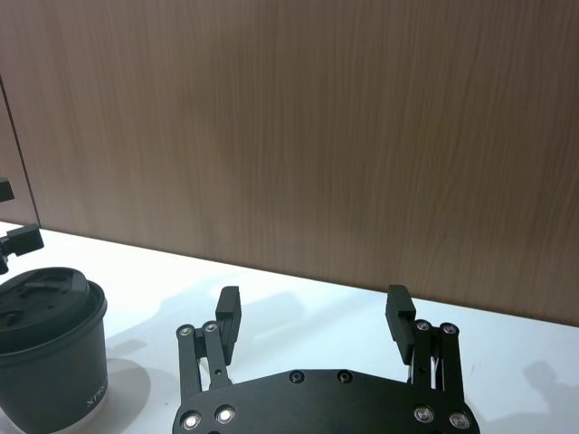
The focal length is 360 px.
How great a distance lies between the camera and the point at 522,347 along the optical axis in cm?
36.0

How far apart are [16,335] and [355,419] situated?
223 mm

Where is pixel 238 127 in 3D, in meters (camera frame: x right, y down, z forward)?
(-0.063, -0.109, 0.428)

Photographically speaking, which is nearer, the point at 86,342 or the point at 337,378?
the point at 337,378

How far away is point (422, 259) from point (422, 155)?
0.122 meters

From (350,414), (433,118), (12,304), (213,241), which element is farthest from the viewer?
(213,241)

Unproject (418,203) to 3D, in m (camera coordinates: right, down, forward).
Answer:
(0.141, -0.015, 0.394)

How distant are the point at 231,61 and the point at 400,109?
19.5cm

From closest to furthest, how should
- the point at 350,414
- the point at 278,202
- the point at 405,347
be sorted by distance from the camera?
the point at 350,414 < the point at 405,347 < the point at 278,202

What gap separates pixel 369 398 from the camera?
0.342 feet

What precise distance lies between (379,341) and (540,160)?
0.238 metres

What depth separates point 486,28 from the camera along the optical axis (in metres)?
0.316

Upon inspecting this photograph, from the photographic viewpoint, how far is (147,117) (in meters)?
0.464

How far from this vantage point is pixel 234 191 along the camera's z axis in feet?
1.521

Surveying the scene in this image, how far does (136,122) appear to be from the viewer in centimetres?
47.3

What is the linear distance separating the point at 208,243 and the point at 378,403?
43.3 cm

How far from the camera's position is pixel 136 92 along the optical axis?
1.494 ft

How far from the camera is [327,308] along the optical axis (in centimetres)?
41.4

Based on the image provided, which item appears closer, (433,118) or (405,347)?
(405,347)

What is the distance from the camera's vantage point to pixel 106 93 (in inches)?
18.52

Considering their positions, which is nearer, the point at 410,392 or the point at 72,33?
the point at 410,392

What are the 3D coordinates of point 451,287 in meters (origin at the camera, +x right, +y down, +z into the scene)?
(0.189, 0.082, 0.417)

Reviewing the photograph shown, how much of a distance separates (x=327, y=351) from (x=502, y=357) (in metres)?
0.173
